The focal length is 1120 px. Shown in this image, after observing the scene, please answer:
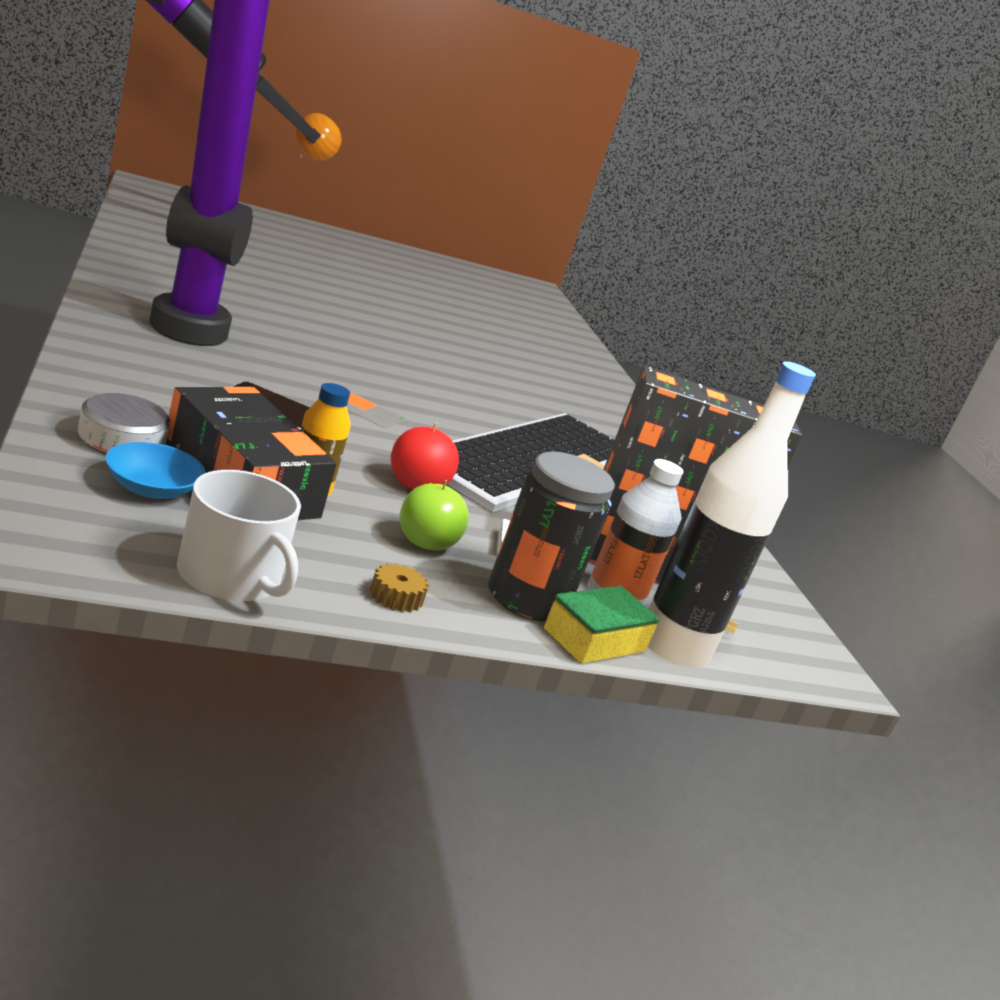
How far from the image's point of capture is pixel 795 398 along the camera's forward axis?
988 mm

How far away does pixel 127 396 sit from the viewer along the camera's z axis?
1143 mm

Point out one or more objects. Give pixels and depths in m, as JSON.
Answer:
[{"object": "mug", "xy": [238, 544], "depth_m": 0.916}, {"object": "bowl", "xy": [154, 469], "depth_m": 1.087}]

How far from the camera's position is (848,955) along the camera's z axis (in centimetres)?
184.9

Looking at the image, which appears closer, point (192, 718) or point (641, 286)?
point (192, 718)

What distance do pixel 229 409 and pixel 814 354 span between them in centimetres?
396.7

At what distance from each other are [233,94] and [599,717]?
141.6 centimetres

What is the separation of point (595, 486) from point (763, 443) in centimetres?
15.5

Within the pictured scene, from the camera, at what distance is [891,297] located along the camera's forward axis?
182.57 inches

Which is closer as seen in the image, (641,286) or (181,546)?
(181,546)

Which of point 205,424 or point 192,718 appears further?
point 192,718

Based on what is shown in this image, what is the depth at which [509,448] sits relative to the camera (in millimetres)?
1392

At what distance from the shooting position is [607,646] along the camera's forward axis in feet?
3.386

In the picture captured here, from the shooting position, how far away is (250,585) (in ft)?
3.082

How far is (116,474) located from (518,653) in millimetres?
401

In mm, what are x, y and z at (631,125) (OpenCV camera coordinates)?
(494, -1407, 4195)

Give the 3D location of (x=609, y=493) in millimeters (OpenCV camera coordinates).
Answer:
(101, -6, 1028)

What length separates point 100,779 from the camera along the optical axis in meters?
1.681
